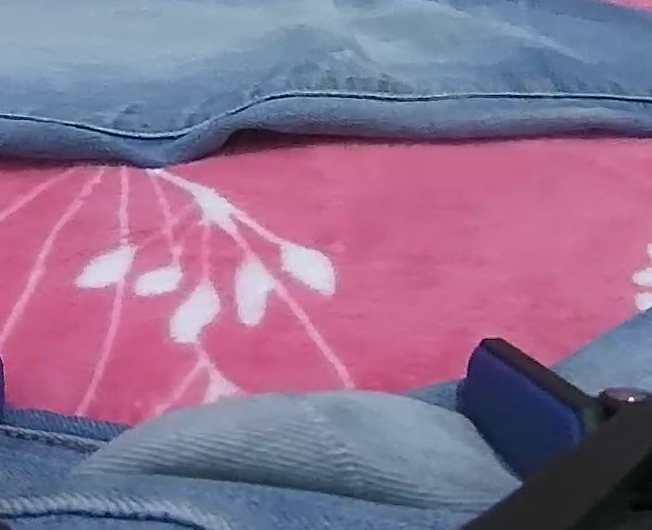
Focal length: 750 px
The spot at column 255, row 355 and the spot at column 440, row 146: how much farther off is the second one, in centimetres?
8.1 cm
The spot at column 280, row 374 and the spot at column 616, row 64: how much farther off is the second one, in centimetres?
16.2 cm
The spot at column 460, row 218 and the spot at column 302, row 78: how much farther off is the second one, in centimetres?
3.7 cm
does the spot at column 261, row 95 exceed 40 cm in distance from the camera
Nope
